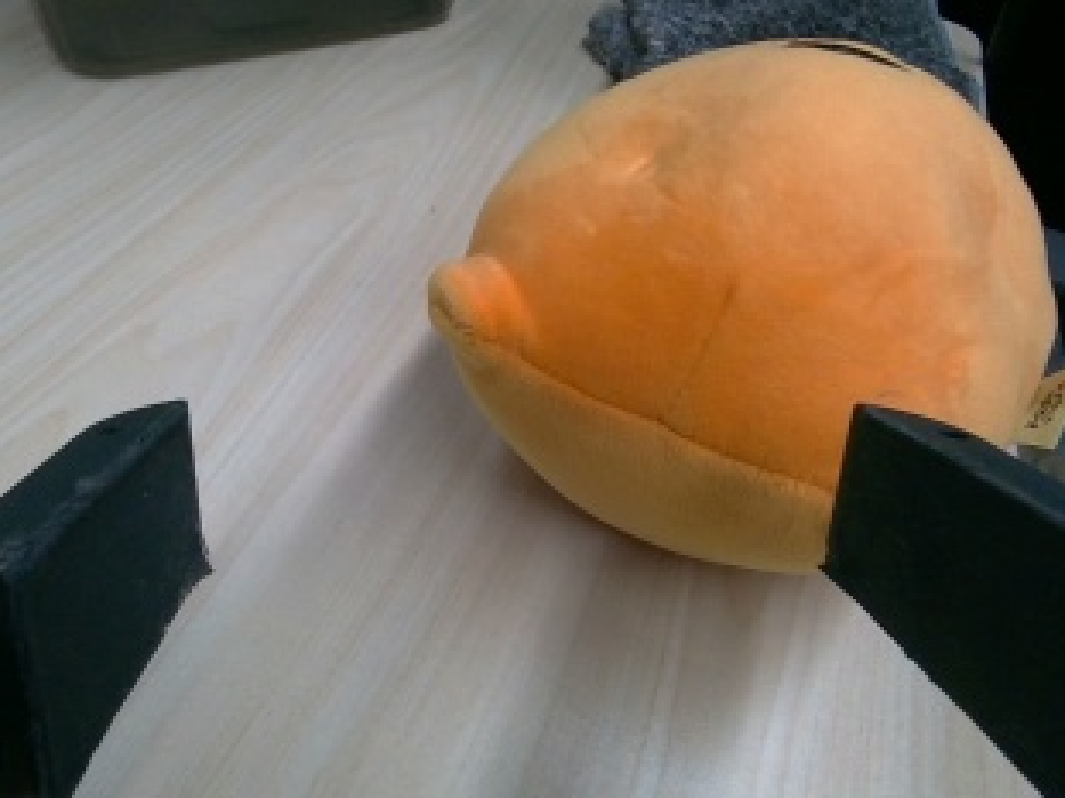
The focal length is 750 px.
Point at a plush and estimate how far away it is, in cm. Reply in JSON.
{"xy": [751, 299], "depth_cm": 13.1}
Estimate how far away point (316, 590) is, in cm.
18.0
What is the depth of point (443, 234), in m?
0.27
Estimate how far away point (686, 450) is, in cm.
13.7
